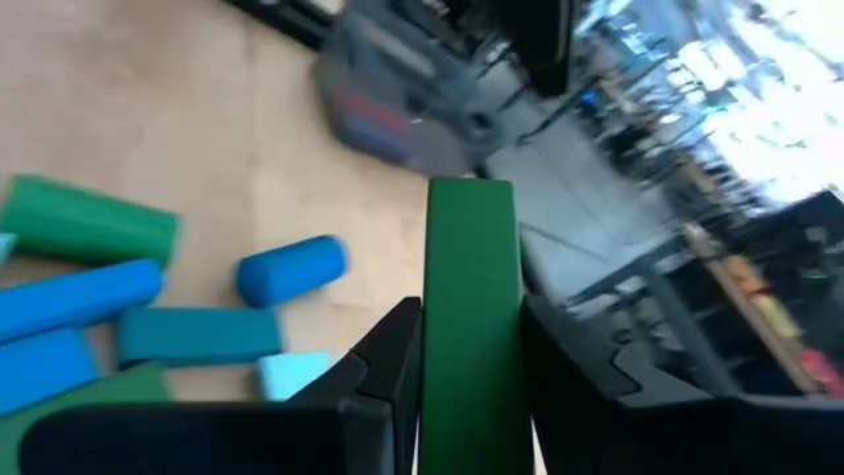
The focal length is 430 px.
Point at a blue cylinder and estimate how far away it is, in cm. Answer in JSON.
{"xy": [285, 271], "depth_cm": 23.0}
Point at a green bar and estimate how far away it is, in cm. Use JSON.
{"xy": [476, 442], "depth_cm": 8.6}
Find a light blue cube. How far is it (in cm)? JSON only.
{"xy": [288, 370], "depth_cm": 20.9}
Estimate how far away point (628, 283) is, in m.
2.609
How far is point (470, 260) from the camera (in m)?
0.107
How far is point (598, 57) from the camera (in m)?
3.605
